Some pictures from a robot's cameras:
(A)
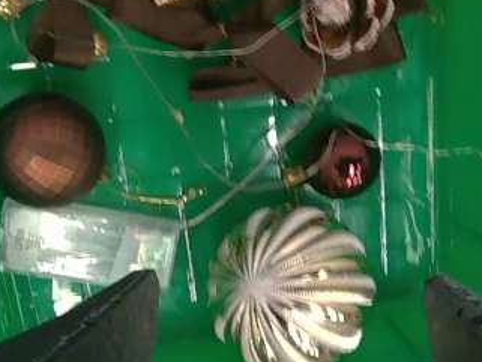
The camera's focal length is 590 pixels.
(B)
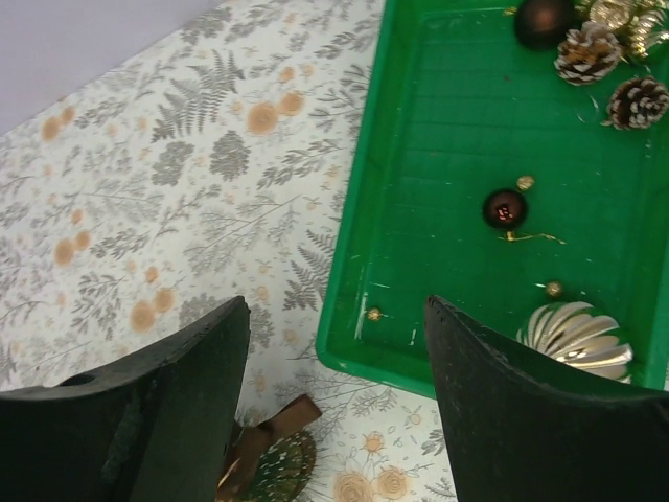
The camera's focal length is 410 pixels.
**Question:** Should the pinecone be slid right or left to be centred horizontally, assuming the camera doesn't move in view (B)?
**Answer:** Left.

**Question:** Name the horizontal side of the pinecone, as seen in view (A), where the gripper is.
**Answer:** Left.

